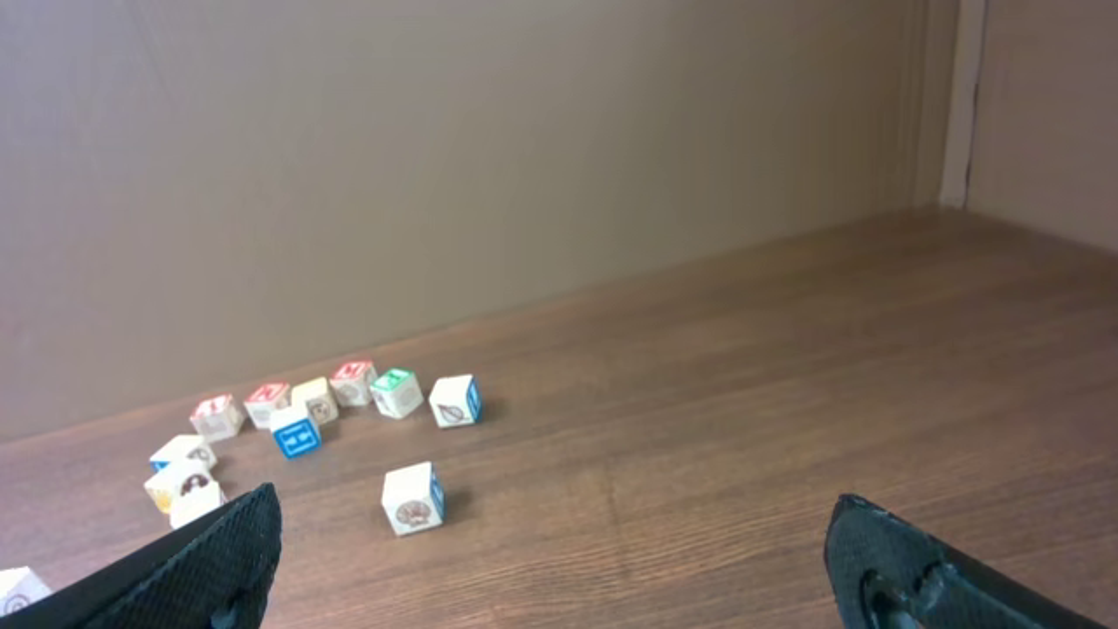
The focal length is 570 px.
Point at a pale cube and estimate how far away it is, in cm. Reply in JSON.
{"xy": [397, 393], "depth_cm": 48.6}
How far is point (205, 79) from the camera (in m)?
0.517
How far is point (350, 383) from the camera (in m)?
0.511
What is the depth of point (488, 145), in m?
0.578
